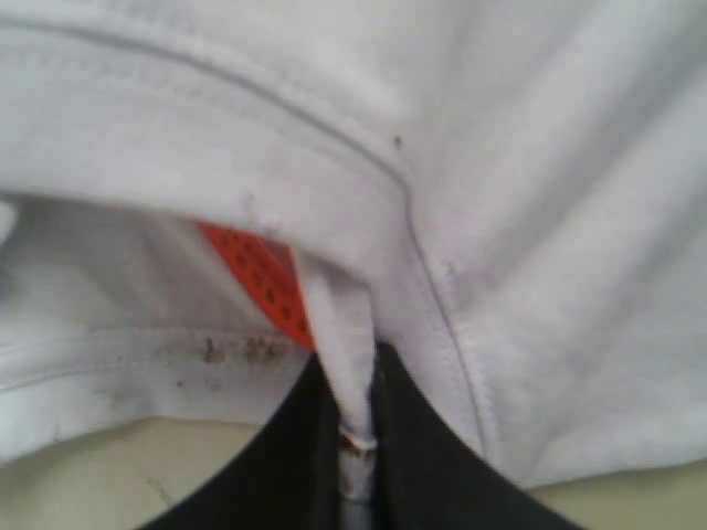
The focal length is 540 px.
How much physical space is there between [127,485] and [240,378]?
0.04 metres

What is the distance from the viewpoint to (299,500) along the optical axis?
0.209 ft

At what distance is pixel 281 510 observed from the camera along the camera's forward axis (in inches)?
2.41

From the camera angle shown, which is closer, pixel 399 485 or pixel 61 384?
pixel 399 485

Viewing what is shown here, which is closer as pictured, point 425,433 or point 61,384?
point 425,433

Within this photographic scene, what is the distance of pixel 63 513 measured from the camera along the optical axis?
14.3 centimetres

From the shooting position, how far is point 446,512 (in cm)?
6.1

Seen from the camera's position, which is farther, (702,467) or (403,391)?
(702,467)

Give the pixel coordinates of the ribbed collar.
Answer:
(221, 116)

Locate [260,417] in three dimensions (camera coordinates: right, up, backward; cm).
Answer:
(-2.2, -4.2, -12.9)

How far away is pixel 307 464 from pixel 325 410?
0.01m

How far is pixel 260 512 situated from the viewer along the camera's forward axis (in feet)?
0.20

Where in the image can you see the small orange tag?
(263,281)

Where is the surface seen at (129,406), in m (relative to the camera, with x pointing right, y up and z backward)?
(-0.053, -0.040, -0.131)

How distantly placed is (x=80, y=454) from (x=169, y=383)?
0.03m

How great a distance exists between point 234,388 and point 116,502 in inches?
1.87

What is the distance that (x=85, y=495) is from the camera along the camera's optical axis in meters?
0.14

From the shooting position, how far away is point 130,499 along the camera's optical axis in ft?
0.46

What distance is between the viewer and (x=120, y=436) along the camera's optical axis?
5.26 inches
